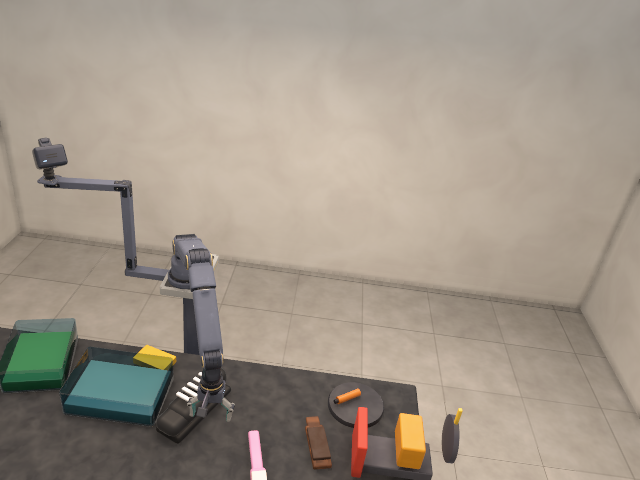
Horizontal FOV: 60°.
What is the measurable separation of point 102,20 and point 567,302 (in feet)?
11.498

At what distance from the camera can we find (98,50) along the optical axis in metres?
3.220

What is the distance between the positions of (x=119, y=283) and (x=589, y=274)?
312.8cm

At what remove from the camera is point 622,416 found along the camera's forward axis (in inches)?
120.11

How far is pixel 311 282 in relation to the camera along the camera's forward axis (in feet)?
12.439

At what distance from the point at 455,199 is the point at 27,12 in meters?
2.770

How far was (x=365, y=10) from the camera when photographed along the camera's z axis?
300.4cm

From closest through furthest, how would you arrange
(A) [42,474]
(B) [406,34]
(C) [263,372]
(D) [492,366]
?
(A) [42,474]
(C) [263,372]
(B) [406,34]
(D) [492,366]

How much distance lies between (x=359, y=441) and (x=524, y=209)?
2377mm

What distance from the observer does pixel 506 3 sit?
2.935 m

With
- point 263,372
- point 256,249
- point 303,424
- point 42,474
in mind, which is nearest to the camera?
point 42,474

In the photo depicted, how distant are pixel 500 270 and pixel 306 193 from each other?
1436 millimetres

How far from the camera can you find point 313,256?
151.12 inches

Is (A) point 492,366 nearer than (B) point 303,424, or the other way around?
(B) point 303,424

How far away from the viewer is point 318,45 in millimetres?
3115

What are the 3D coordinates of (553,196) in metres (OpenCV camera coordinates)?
(1.474, -0.275, 3.478)

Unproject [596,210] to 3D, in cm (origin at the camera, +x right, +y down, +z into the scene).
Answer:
(175.9, -18.8, 350.5)

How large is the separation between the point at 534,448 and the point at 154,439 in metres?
1.969

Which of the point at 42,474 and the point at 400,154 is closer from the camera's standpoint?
the point at 42,474

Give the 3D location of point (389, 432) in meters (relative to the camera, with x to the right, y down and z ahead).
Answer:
(0.235, 0.651, 1.863)

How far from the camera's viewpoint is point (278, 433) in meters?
1.806

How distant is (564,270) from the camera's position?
12.296ft

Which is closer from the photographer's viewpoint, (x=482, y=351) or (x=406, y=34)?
(x=406, y=34)
